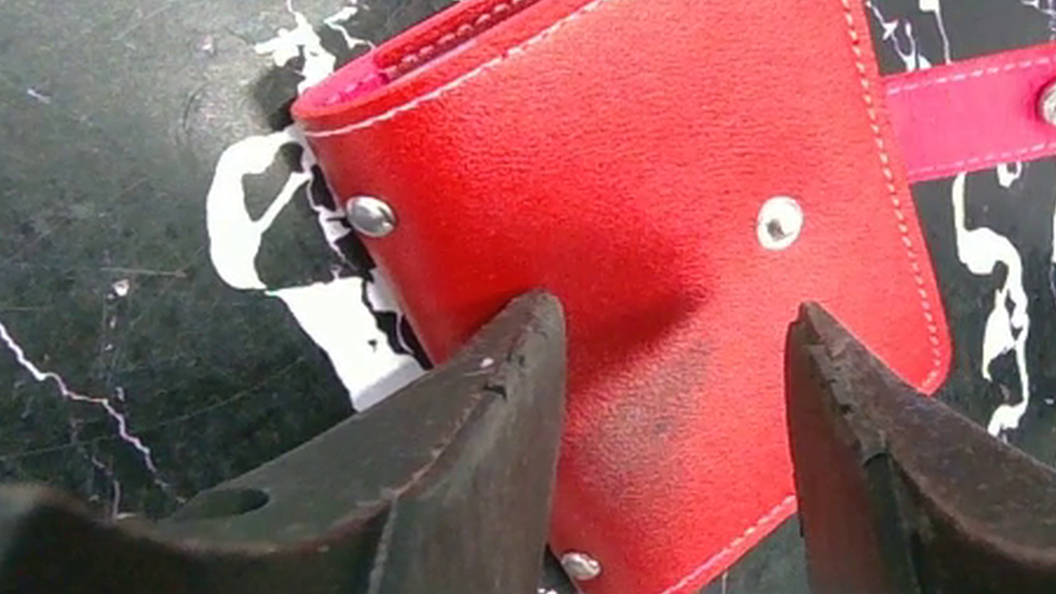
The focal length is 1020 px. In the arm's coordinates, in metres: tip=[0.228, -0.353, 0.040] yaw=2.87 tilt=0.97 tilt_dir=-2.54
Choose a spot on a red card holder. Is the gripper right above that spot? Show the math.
Red card holder: pixel (616, 139)
Spot straight below the gripper: (647, 304)
Error right in the picture ≈ -0.007 m
Error up in the picture ≈ 0.026 m
Picture right, in the arm's axes = (cos(yaw), sin(yaw)) = (cos(2.87), sin(2.87)) = (-0.963, 0.268)
Picture up, in the arm's axes = (-sin(yaw), cos(yaw)) = (-0.268, -0.963)
Move = error right · picture right + error up · picture up = -0.007 · (-0.963, 0.268) + 0.026 · (-0.268, -0.963) = (0.000, -0.027) m
Goal = tip + move = (0.228, -0.353) + (0.000, -0.027) = (0.228, -0.380) m
Distance to move = √(0.000² + (-0.027)²) = 0.027 m
Lined up (within 0.02 m)? 0.027 ≥ 0.02, so no
